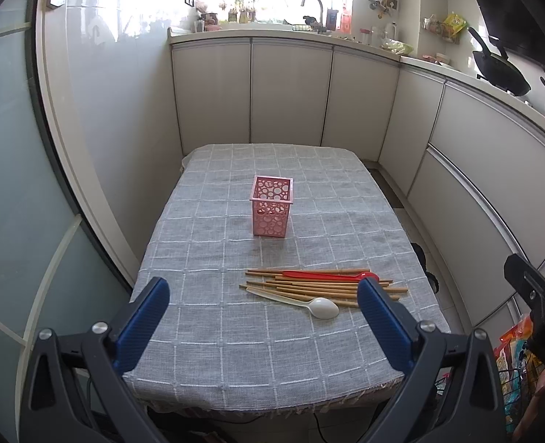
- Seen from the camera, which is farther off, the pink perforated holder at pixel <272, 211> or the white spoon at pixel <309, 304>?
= pink perforated holder
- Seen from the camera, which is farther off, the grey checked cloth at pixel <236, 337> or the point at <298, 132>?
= point at <298, 132>
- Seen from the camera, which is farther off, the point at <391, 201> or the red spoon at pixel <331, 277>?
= point at <391, 201>
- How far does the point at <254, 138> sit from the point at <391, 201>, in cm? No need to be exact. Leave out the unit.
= 82
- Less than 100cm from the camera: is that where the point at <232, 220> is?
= Yep
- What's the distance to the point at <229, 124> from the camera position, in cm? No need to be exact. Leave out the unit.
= 109
